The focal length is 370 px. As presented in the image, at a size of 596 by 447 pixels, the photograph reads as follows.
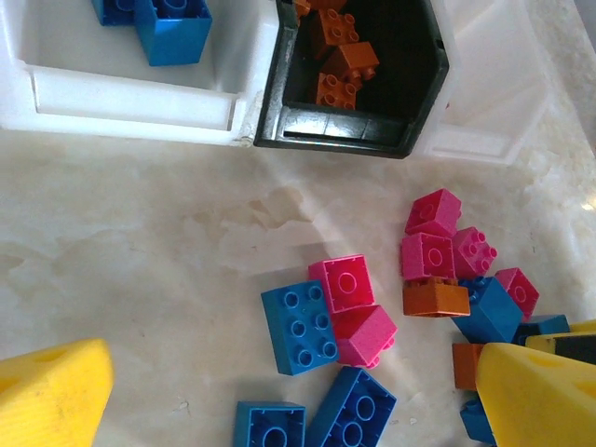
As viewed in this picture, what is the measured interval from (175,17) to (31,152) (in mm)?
106

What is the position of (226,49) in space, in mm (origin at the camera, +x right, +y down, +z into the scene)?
(-39, -106, 219)

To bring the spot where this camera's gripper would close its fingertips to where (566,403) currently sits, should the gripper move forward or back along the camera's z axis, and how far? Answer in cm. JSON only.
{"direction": "back", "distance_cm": 2.8}

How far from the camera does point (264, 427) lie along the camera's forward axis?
0.181m

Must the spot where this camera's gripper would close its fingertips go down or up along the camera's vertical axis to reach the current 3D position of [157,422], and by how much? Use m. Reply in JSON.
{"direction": "down", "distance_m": 0.063}

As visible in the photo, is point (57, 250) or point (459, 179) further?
point (459, 179)

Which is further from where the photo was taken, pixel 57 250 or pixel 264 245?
pixel 264 245

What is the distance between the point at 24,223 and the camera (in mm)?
178

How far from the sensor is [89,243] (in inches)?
7.40

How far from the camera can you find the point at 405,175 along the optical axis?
303 millimetres

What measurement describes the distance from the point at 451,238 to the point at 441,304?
5.5 cm

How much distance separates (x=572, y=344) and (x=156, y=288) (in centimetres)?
26.6

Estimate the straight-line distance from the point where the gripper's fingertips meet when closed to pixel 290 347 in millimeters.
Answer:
111

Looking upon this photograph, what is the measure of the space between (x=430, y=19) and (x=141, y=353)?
26.7 centimetres

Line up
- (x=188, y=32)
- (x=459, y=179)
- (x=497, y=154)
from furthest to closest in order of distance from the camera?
(x=459, y=179) → (x=497, y=154) → (x=188, y=32)

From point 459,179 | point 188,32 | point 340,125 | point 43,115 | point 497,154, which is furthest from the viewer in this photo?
point 459,179

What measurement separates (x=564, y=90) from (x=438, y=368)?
43.5 cm

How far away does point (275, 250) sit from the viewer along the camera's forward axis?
233 mm

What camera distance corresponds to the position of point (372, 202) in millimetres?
279

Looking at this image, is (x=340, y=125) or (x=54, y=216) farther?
(x=340, y=125)

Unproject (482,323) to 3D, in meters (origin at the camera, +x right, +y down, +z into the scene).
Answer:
(0.138, 0.070, 0.262)

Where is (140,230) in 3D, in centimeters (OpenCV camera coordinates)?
(-8.3, 0.2, 20.1)

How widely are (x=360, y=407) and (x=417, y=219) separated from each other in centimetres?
14.5

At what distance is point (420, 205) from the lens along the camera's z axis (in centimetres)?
28.8

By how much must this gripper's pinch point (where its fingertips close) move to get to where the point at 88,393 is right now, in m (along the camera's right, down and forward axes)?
(-0.048, 0.005, -0.009)

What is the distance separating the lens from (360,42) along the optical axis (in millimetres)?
270

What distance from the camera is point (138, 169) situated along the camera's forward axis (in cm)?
20.9
